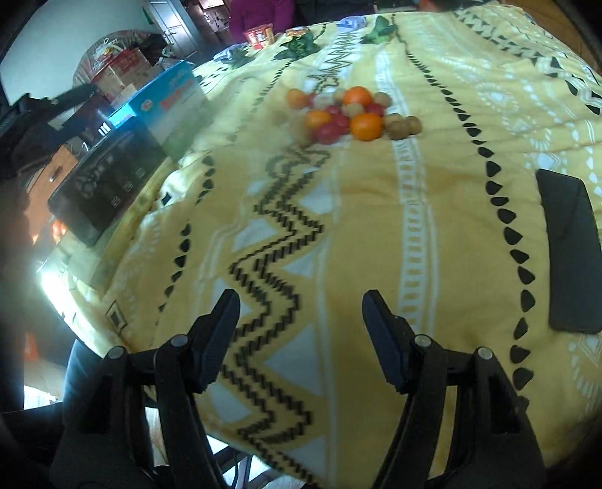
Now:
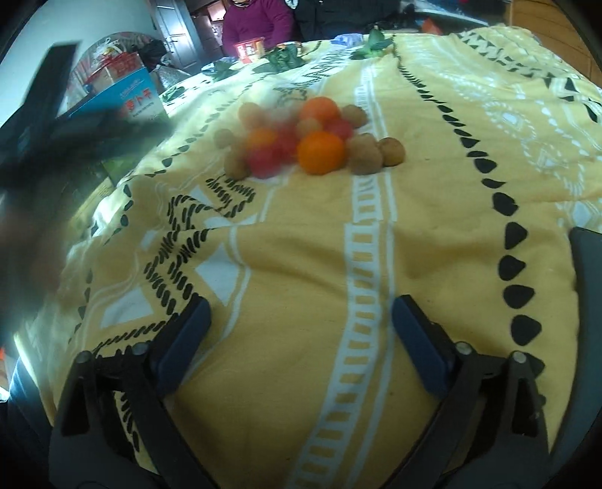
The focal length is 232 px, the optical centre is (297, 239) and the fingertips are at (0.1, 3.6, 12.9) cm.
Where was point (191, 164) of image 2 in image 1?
[257, 138]
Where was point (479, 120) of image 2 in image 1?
[472, 100]
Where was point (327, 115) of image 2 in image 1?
[365, 101]
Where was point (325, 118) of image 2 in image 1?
[364, 103]
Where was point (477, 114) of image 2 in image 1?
[471, 95]
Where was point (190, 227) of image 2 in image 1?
[291, 175]
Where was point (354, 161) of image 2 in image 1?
[390, 131]
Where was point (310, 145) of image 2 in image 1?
[359, 122]
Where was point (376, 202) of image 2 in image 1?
[410, 154]
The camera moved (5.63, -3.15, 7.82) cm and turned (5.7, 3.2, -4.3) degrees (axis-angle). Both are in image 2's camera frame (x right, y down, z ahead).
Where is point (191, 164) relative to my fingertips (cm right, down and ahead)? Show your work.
Match in image 1: (257, 138)
Lens distortion: too large to triangulate
Depth by eye ≈ 23.4 cm
Right of the camera ≈ -12.0 cm
Down from the camera ≈ -8.5 cm
From the fingertips = (right, down, depth) − fingertips = (-12.0, -8.5, 23.4) − (0.1, 3.6, 12.9) = (-12.1, -12.1, 10.5) cm
Would closing now pinch that exact spot? no
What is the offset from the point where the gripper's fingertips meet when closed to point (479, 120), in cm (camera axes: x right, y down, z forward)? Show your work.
Match in image 1: (472, 100)
Lens distortion: too large to triangulate
Depth by eye ≈ 15.1 cm
Right of the camera ≈ 17.8 cm
Down from the camera ≈ -11.6 cm
From the fingertips = (right, down, depth) − fingertips = (17.8, -11.6, 15.1) − (0.1, 3.6, 12.9) = (17.7, -15.2, 2.2) cm
Would closing now pinch that exact spot? no
